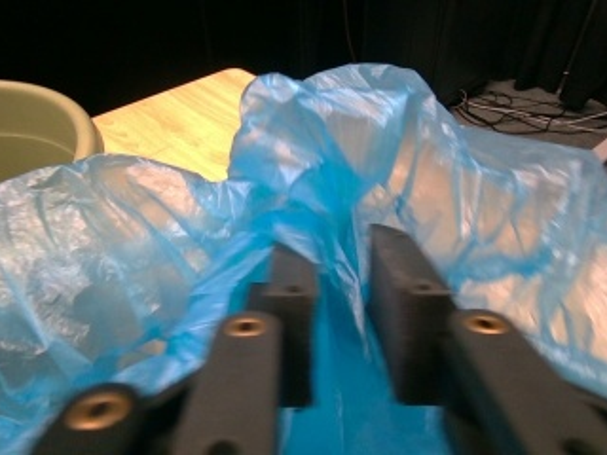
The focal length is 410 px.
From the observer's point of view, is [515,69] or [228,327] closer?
[228,327]

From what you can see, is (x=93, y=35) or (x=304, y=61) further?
(x=304, y=61)

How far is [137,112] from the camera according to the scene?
61.5 centimetres

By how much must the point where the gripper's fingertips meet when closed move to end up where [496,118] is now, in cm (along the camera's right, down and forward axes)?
(82.2, -47.7, 166.0)

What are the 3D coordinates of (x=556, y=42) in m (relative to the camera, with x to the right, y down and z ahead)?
(1.126, -0.823, 1.820)

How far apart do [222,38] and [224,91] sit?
95.8cm

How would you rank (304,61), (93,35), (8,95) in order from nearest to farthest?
(8,95) → (93,35) → (304,61)

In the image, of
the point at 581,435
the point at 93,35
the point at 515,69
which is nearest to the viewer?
the point at 581,435

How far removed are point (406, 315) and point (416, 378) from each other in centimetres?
1.3

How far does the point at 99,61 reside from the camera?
4.059ft

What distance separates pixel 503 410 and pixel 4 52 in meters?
1.38

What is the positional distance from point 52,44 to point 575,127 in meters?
1.93

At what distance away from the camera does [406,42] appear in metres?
1.50

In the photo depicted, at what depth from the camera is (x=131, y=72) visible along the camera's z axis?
1.32 m

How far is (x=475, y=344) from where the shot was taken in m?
0.06

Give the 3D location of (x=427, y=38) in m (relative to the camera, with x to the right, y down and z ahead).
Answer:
(0.454, -0.690, 1.501)

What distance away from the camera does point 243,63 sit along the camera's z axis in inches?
62.53

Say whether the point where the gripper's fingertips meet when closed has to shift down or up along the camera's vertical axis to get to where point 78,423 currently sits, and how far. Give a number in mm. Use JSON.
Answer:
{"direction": "down", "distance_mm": 19}

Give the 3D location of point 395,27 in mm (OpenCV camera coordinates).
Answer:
(332, -722, 1481)

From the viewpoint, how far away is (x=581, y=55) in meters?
1.76

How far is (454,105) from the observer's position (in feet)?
6.01

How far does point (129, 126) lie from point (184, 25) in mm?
943

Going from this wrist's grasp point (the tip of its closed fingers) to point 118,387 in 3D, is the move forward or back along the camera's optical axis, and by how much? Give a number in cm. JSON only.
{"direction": "back", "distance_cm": 5.4}

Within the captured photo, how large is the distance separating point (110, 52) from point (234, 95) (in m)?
0.83

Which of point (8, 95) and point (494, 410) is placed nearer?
point (494, 410)

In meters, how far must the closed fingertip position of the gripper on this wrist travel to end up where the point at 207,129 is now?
0.50

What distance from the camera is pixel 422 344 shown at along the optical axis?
7.6 centimetres
